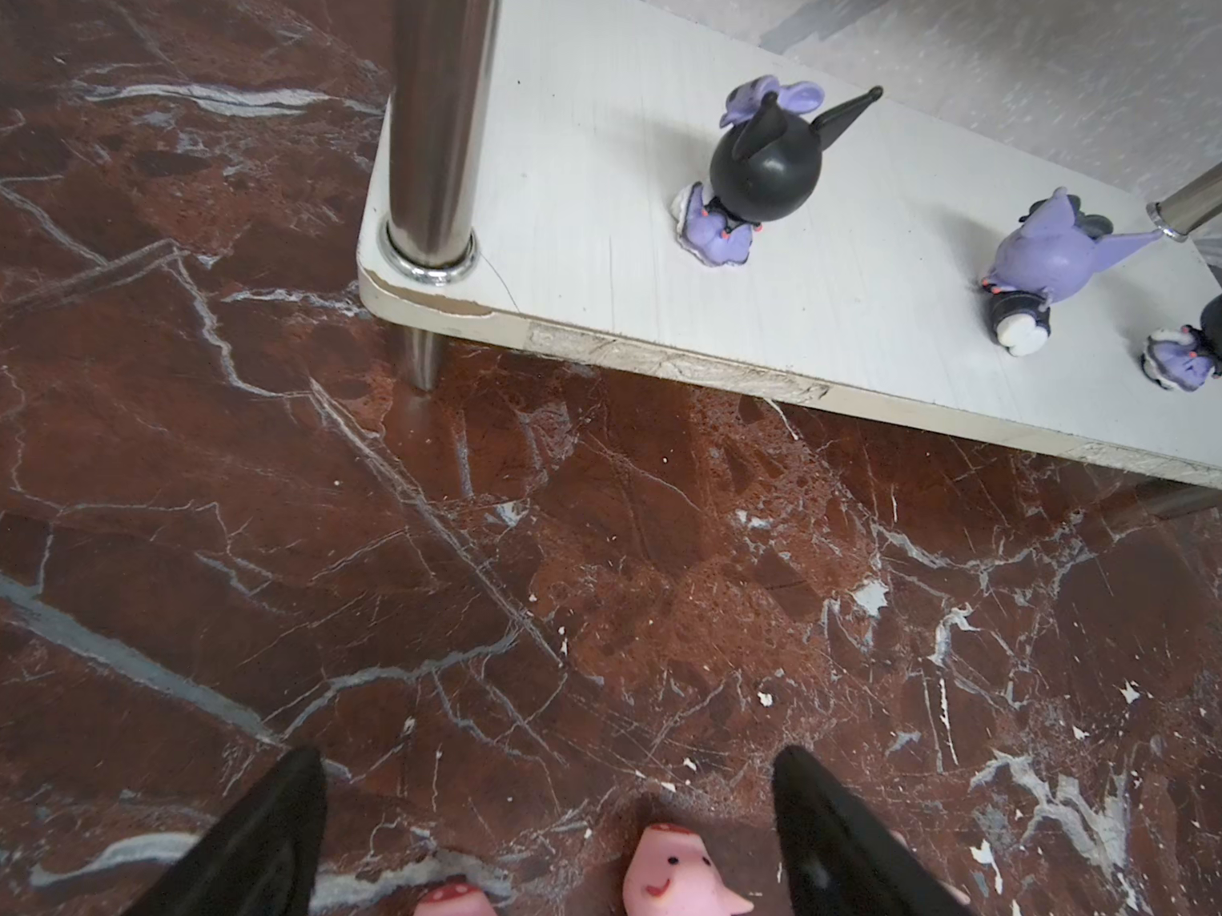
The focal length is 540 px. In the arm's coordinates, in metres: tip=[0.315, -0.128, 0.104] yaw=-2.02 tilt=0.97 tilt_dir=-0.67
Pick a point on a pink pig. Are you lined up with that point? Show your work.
Pink pig: at (678, 901)
Going straight down, the gripper lands at: (465, 770)
Gap right in the picture ≈ 0.059 m
Gap up in the picture ≈ -0.031 m
Picture right, in the arm's axes = (cos(yaw), sin(yaw)) = (cos(-2.02), sin(-2.02)) = (-0.434, -0.901)
Picture up, in the arm's axes = (-sin(yaw), cos(yaw)) = (0.901, -0.434)
Move = gap right × picture right + gap up × picture up = 0.059 × (-0.434, -0.901) + (-0.031) × (0.901, -0.434) = (-0.054, -0.040) m
Target = tip + move = (0.315, -0.128) + (-0.054, -0.040) = (0.261, -0.168) m
Length of the move = √((-0.054)² + (-0.040)²) = 0.067 m
Lined up (within 0.02 m)? 0.067 ≥ 0.02, so no
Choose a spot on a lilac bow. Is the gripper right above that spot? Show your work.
Lilac bow: at (801, 97)
Going straight down, the gripper lands at: (465, 770)
Gap right in the picture ≈ 0.076 m
Gap up in the picture ≈ 0.182 m
Picture right, in the arm's axes = (cos(yaw), sin(yaw)) = (cos(-2.02), sin(-2.02)) = (-0.434, -0.901)
Picture up, in the arm's axes = (-sin(yaw), cos(yaw)) = (0.901, -0.434)
Move = gap right × picture right + gap up × picture up = 0.076 × (-0.434, -0.901) + 0.182 × (0.901, -0.434) = (0.131, -0.147) m
Target = tip + move = (0.315, -0.128) + (0.131, -0.147) = (0.446, -0.275) m
Length of the move = √(0.131² + (-0.147)²) = 0.197 m
Lined up (within 0.02 m)? 0.197 ≥ 0.02, so no
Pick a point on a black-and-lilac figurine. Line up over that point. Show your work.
Black-and-lilac figurine: at (763, 173)
Going straight down, the gripper lands at: (465, 770)
Gap right in the picture ≈ 0.065 m
Gap up in the picture ≈ 0.159 m
Picture right, in the arm's axes = (cos(yaw), sin(yaw)) = (cos(-2.02), sin(-2.02)) = (-0.434, -0.901)
Picture up, in the arm's axes = (-sin(yaw), cos(yaw)) = (0.901, -0.434)
Move = gap right × picture right + gap up × picture up = 0.065 × (-0.434, -0.901) + 0.159 × (0.901, -0.434) = (0.115, -0.128) m
Target = tip + move = (0.315, -0.128) + (0.115, -0.128) = (0.430, -0.256) m
Length of the move = √(0.115² + (-0.128)²) = 0.172 m
Lined up already (within 0.02 m)? 0.172 ≥ 0.02, so no
